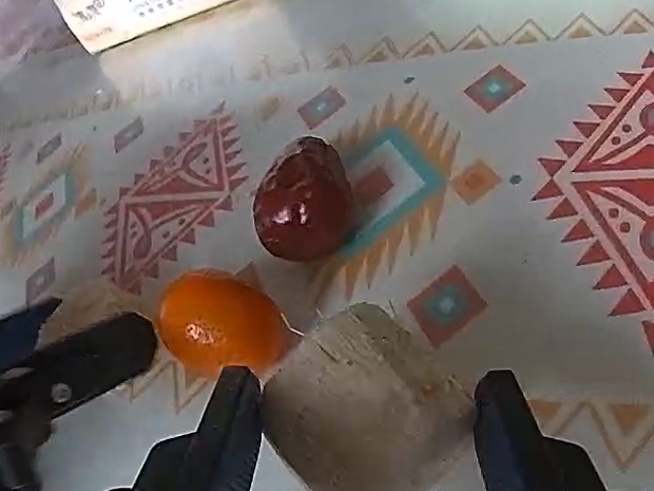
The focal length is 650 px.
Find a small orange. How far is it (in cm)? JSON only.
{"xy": [215, 319], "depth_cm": 16.3}
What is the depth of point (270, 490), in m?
0.157
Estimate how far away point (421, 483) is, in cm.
11.0
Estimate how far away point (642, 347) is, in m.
0.143
